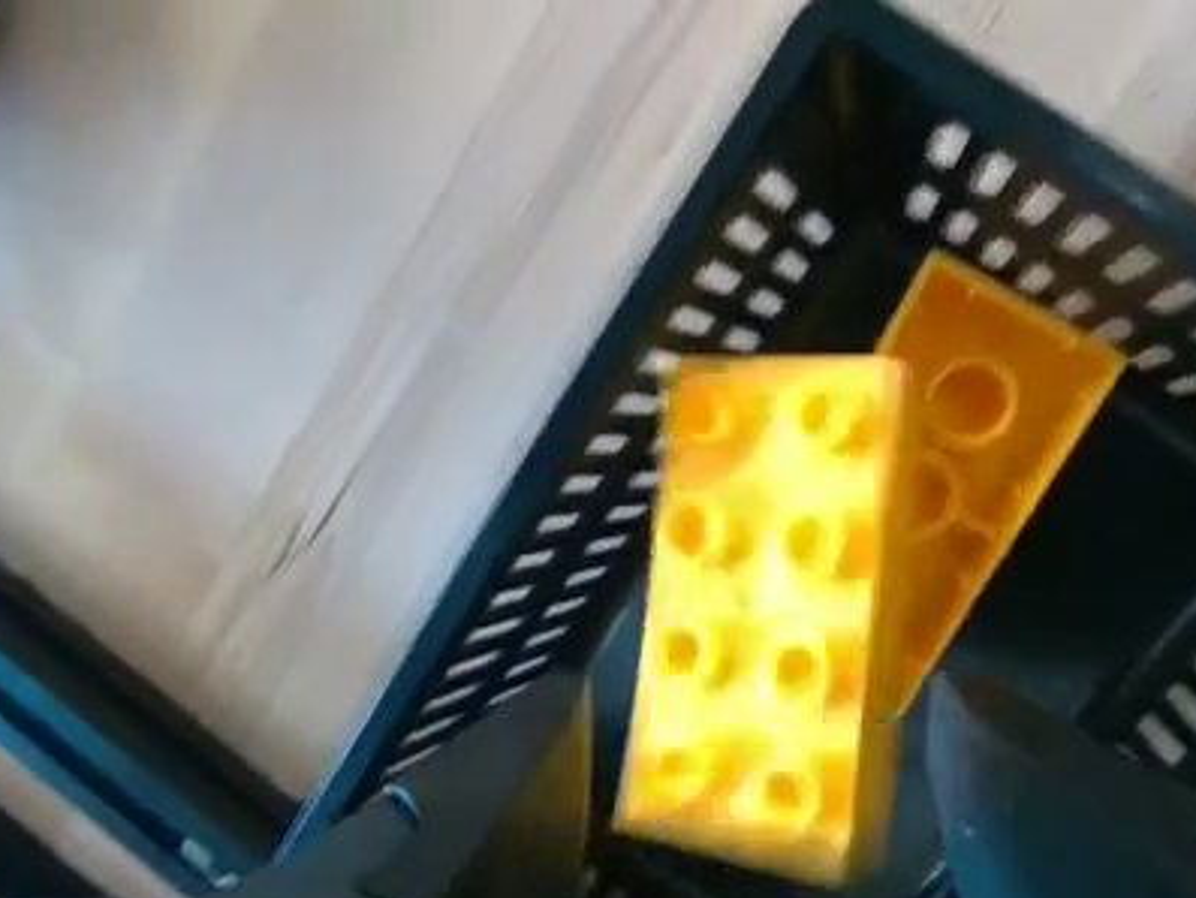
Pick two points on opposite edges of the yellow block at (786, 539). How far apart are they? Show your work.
Physical span ≈ 6.7 cm
Endpoints: (747, 863), (808, 361)
Span in the image = √((808 - 747)² + (863 - 361)²) = 506 px
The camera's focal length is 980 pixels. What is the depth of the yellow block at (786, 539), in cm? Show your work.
Distance from the camera = focal length × physical span / span in the image = 980 × 6.7 / 506 = 13.0 cm
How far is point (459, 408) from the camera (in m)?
0.19
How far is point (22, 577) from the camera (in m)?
0.22
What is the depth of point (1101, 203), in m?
0.11
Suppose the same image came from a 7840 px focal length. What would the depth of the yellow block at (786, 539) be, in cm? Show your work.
Distance from the camera = focal length × physical span / span in the image = 7840 × 6.7 / 506 = 103.8 cm
